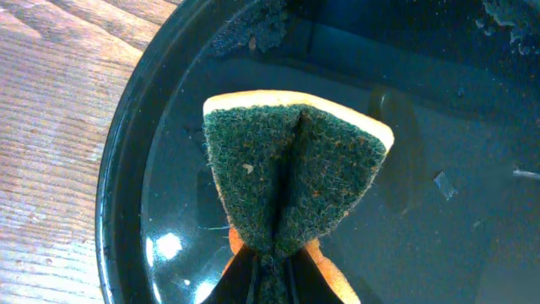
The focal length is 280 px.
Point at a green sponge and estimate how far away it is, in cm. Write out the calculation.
Pixel: (299, 149)
Endpoints: (204, 122), (337, 223)
Size in pixels = √((337 - 204)² + (223 - 122)²) = 167 px
True size ≈ 4.6 cm
Distance from the camera = focal length · true size / size in pixels = 280 · 4.6 / 167 = 7.7 cm
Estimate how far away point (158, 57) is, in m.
0.138
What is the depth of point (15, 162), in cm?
15.2
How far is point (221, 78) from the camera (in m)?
0.159
